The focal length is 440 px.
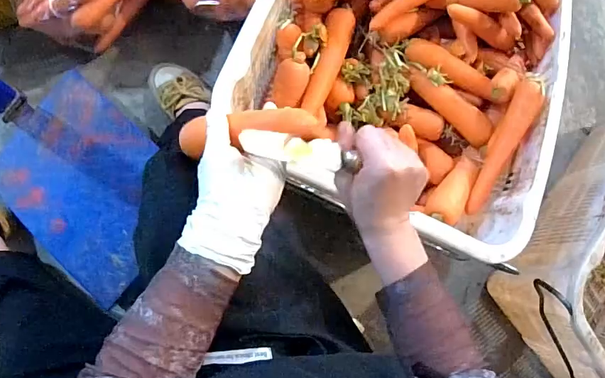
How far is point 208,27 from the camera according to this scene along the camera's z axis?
2.952 ft

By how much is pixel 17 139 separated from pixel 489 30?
0.900m

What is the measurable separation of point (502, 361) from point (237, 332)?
76.9cm

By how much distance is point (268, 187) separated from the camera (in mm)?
379

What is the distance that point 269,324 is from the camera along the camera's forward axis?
421 mm

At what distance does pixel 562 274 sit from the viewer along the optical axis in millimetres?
615

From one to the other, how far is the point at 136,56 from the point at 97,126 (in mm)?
202

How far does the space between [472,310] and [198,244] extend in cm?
72.6

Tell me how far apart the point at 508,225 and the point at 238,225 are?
16.36 inches

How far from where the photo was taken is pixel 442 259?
33.57 inches

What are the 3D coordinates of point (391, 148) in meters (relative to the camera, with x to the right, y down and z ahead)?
(0.085, -0.039, 0.413)

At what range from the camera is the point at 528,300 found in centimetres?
70.0

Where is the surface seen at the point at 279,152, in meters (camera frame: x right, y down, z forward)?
(-0.019, -0.030, 0.358)

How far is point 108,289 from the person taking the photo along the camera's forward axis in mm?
726

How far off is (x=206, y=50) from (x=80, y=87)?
0.926ft

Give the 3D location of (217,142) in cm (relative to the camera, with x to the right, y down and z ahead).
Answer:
(-7.8, -4.3, 39.3)

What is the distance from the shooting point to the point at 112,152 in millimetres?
759

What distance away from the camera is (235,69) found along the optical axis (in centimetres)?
52.8
